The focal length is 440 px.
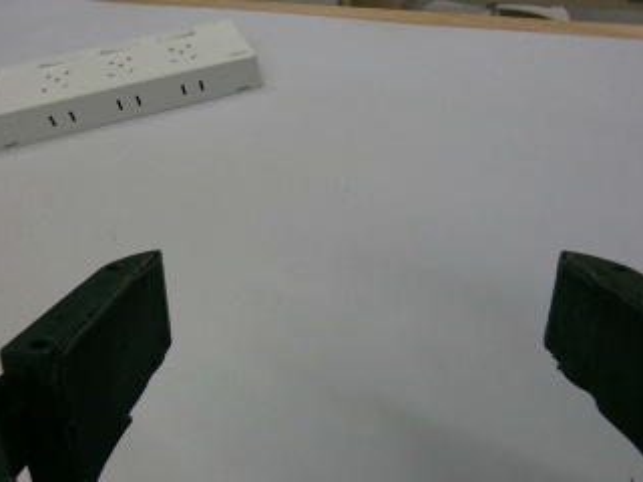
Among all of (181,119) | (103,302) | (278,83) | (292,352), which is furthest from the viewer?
(278,83)

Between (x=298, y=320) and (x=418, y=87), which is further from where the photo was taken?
(x=418, y=87)

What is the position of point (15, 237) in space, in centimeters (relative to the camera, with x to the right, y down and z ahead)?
(-15.6, -0.2, 21.9)

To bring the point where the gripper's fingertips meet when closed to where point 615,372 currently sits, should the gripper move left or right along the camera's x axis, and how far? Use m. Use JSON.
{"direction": "right", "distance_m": 0.044}

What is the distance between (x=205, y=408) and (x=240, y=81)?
0.778 feet

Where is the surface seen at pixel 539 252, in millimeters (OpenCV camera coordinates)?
(92, 5, 184)

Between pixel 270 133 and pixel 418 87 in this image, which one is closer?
pixel 270 133

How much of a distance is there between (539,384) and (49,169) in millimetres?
281

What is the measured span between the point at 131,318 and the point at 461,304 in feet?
0.41

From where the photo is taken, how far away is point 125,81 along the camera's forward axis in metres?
0.29

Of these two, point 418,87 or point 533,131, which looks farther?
point 418,87

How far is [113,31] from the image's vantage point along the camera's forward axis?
0.44 metres

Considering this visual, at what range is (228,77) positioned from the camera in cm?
30.5

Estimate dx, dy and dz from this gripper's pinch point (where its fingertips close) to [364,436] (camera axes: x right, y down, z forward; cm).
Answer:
(0.6, 5.5, 2.4)

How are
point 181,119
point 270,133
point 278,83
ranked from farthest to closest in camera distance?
point 278,83 → point 181,119 → point 270,133

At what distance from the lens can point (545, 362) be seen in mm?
149

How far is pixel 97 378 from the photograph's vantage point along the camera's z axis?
69 mm

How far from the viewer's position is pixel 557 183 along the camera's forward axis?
21.4 cm

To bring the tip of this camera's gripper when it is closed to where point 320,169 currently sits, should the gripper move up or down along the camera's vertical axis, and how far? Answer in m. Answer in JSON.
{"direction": "up", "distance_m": 0.045}

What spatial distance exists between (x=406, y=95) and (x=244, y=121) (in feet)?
0.36

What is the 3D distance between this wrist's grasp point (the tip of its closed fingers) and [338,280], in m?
0.07

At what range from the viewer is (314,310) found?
0.17 meters

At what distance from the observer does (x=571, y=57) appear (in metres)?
0.31

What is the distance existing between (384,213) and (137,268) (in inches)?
5.62

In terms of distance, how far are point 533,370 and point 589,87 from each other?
0.22m

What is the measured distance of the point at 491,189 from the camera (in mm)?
215

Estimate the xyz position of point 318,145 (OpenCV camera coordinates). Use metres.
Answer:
(-0.002, -0.056, 0.257)
